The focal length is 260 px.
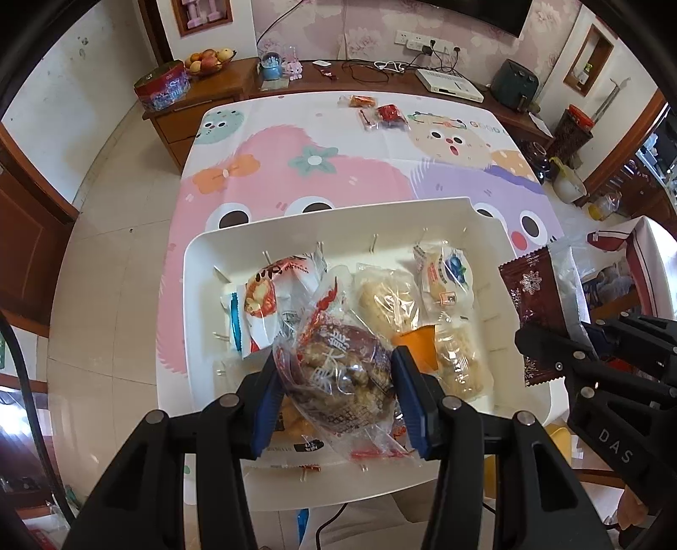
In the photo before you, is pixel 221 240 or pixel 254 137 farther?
pixel 254 137

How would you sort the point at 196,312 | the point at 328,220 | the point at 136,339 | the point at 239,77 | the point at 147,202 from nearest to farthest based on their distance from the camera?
the point at 196,312, the point at 328,220, the point at 239,77, the point at 136,339, the point at 147,202

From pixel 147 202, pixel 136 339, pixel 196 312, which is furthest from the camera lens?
pixel 147 202

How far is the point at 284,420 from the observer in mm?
191

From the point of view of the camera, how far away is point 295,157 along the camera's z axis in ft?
1.185

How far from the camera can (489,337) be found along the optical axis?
26.9cm

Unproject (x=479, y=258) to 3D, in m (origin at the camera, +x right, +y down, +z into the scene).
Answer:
(0.169, -0.034, 0.275)

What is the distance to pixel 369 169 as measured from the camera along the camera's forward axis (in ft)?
1.168

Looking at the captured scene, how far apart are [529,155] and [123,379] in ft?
7.504

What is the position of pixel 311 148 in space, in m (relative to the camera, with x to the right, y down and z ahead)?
(-0.039, -0.217, 0.368)

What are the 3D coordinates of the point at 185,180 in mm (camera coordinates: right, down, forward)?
(-247, -174, 347)

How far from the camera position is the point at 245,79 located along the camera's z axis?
78.8 cm

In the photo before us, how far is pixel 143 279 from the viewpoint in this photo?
977 mm

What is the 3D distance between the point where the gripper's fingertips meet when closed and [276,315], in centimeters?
10.3

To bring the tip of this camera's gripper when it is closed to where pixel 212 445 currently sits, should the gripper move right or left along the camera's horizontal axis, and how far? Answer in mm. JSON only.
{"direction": "left", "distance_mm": 33}

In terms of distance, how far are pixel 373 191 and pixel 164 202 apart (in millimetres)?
1289

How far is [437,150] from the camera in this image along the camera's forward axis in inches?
15.00

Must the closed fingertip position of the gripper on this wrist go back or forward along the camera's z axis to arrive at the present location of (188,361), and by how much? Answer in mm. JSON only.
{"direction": "forward", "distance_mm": 46}

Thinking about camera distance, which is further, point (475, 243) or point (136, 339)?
point (136, 339)

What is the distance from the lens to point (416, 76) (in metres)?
1.021

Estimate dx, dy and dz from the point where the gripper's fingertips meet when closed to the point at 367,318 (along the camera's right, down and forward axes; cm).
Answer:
(3.1, -0.3, 12.8)

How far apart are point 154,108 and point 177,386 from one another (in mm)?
1149

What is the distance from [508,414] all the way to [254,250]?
0.336 metres

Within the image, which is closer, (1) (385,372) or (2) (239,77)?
(1) (385,372)

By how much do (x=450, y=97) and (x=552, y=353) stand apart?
1382 millimetres

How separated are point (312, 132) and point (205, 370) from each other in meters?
0.387

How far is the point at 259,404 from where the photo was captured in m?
0.076
